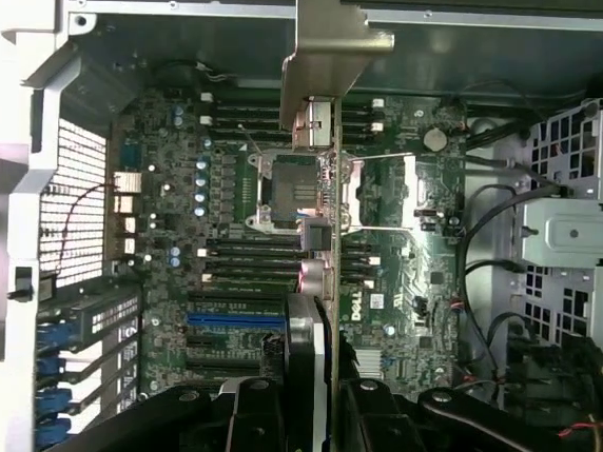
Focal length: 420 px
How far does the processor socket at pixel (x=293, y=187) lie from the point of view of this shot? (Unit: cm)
36.9 cm

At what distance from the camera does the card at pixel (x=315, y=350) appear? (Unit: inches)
4.8 in

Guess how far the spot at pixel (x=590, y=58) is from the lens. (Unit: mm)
278 mm

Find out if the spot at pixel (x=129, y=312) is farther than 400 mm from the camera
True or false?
False

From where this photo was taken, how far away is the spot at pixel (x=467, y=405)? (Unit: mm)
98 mm

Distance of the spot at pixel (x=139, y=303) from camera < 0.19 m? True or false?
False

